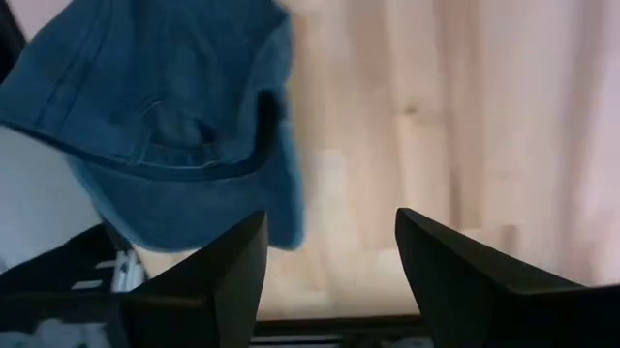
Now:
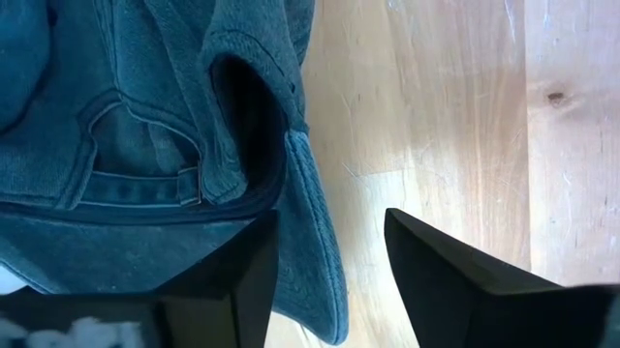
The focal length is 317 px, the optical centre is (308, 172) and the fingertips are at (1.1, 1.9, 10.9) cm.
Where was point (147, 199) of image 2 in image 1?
[180, 163]
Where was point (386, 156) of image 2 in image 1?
[325, 139]
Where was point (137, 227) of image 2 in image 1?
[171, 181]
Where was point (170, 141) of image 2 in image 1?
[197, 128]
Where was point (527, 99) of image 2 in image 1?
[395, 111]
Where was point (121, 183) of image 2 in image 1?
[164, 152]
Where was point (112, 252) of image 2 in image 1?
[155, 198]
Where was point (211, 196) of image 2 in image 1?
[226, 161]
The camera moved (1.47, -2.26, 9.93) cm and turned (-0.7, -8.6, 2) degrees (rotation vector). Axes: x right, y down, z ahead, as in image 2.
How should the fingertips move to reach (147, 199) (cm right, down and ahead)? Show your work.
In image 1: (180, 163)
Lens distortion: small
Without the rotation = (180, 163) rotated by (0.7, 8.6, -2) degrees = (232, 163)
Parallax in x = 232 - 147 = 85 px
Pixels from centre = 232 - 308 = -76 px
Depth = (focal length · move right - pixels from centre · move ahead) / parallax = (317 · 1.47 - (-76) · 9.93) / 85 = (465.99 - (-754.68)) / 85 = 1220.67 / 85 = 14.4 cm
Right of the camera = (x - centre x) · depth / focal length = (147 - 308) · 14.4 / 317 = -7.3 cm
Down from the camera = (y - centre y) · depth / focal length = (199 - 172) · 14.4 / 317 = 1.2 cm
Offset = (right, down, depth) - fingertips = (-7.3, 1.2, 14.4) - (1.1, 1.9, 10.9) = (-8.4, -0.7, 3.5) cm
Is that point where the fingertips would close? no
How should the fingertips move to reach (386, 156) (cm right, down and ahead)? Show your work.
In image 1: (325, 139)
Lens distortion: small
Without the rotation = (325, 139) rotated by (0.7, 8.6, -2) degrees = (372, 133)
Parallax in y = 133 - 156 = -23 px
Pixels from centre = 133 - 172 = -39 px
Depth = (focal length · move down - pixels from centre · move ahead) / parallax = (317 · (-2.26) - (-39) · 9.93) / (-23) = (-716.42 - (-387.27)) / (-23) = -329.15 / (-23) = 14.3 cm
Right of the camera = (x - centre x) · depth / focal length = (386 - 308) · 14.3 / 317 = 3.5 cm
Down from the camera = (y - centre y) · depth / focal length = (156 - 172) · 14.3 / 317 = -0.7 cm
Offset = (right, down, depth) - fingertips = (3.5, -0.7, 14.3) - (1.1, 1.9, 10.9) = (2.4, -2.6, 3.4) cm
Is that point where the fingertips would close? no
